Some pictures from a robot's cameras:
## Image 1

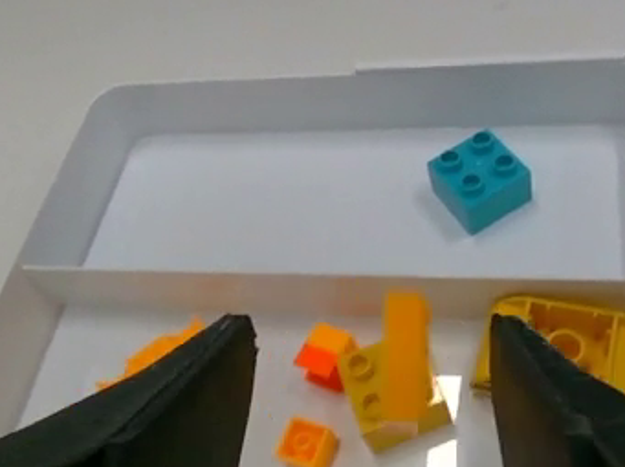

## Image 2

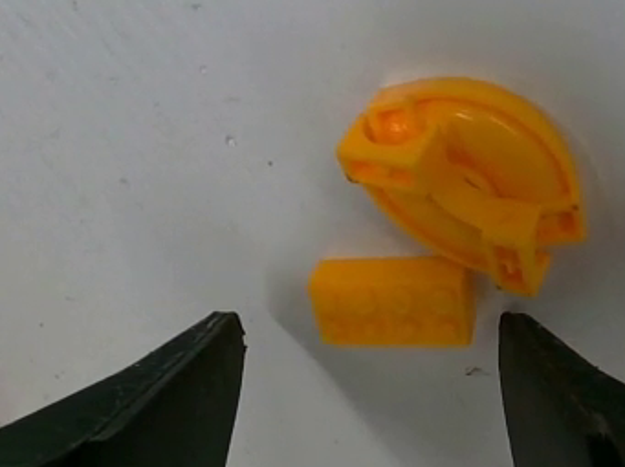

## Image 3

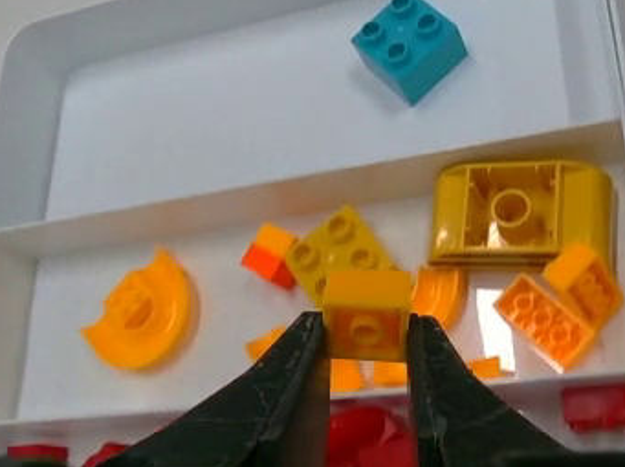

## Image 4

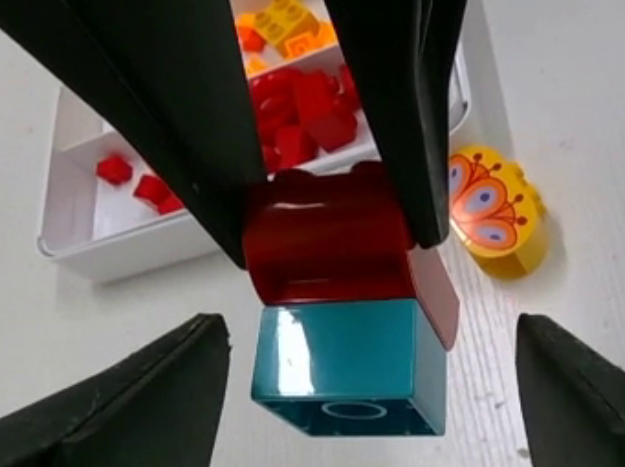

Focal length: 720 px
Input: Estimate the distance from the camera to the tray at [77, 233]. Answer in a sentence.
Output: In camera coordinates, the tray at [77, 233] has a depth of 47.1 centimeters.
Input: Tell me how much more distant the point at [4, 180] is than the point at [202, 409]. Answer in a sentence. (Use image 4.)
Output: Compared with the point at [202, 409], the point at [4, 180] is farther from the lens by 41.8 centimeters.
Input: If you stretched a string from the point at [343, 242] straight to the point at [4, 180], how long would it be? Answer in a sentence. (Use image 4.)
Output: Going straight from the point at [343, 242] to the point at [4, 180] covers 48.5 centimeters.
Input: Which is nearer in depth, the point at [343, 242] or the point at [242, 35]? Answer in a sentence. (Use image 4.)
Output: When the point at [343, 242] and the point at [242, 35] are compared by distance to the camera, the closer is the point at [343, 242].
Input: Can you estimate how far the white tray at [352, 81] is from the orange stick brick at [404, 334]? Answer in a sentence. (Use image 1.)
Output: distance from the orange stick brick at [404, 334] to the white tray at [352, 81] is roughly 12.6 centimeters
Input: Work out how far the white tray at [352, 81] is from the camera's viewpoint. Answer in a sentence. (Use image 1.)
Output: The camera is separated from the white tray at [352, 81] by 32.3 centimeters.
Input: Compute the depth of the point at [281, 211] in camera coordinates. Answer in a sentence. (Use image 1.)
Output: The point at [281, 211] has a depth from the camera of 33.1 centimeters.
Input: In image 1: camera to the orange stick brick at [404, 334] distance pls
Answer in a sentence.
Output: The orange stick brick at [404, 334] sits 25.3 centimeters from the camera.
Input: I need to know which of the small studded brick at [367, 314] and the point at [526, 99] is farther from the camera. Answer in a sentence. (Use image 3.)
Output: Between the point at [526, 99] and the small studded brick at [367, 314], the one that lies farther from the camera is the point at [526, 99].
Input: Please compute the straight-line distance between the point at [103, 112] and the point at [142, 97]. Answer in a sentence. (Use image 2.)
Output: The vector from the point at [103, 112] to the point at [142, 97] has a length of 1.0 centimeters.
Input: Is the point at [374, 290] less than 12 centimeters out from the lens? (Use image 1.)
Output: no
